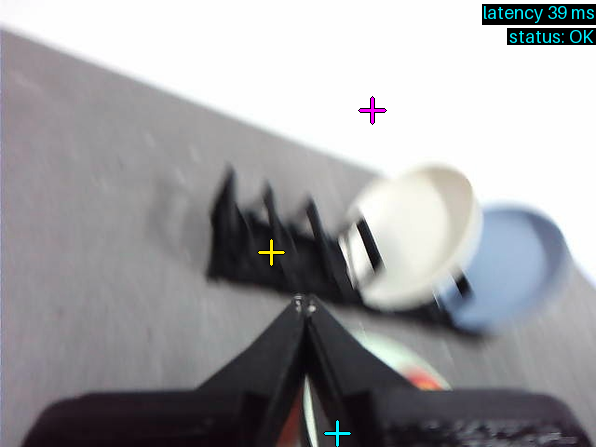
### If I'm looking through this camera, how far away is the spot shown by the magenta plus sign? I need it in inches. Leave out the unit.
34.0

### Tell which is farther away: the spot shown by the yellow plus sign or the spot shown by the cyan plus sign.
spot shown by the yellow plus sign

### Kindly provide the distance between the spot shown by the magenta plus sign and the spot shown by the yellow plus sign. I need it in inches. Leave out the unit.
18.2

